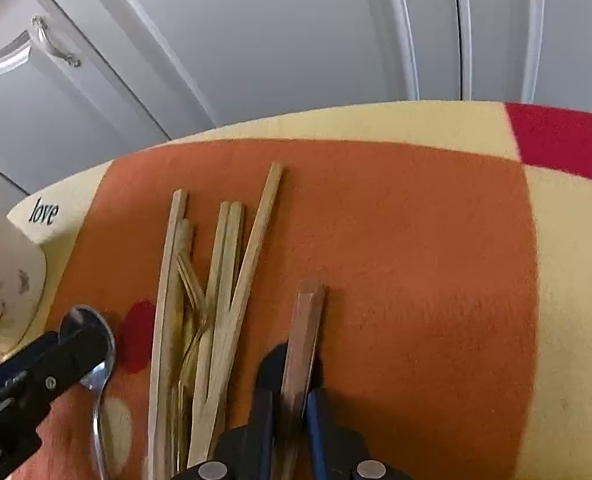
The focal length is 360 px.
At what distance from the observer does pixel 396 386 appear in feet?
0.37

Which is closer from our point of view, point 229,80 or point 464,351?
point 464,351

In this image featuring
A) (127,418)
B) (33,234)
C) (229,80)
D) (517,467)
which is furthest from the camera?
(229,80)

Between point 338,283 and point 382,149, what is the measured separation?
0.236 ft

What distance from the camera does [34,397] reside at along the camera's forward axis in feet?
0.33

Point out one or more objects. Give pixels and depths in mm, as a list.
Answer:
- fork [195, 345]: 141 mm
- chopsticks [168, 304]: 153 mm
- spoon [98, 398]: 146 mm

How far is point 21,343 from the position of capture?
191 mm

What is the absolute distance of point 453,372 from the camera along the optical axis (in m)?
0.11

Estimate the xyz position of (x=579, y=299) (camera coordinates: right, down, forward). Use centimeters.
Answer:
(10.9, 1.6, 10.6)

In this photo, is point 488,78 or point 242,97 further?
point 242,97

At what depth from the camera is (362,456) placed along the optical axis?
0.250 feet

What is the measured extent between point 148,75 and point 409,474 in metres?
0.53

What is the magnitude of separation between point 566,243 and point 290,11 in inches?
14.71

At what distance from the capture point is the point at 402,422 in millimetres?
106

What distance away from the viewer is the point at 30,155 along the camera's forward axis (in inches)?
22.79

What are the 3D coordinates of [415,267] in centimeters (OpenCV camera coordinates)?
(4.6, 0.9, 13.3)

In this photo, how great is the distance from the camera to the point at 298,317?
132mm

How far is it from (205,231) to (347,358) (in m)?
0.10
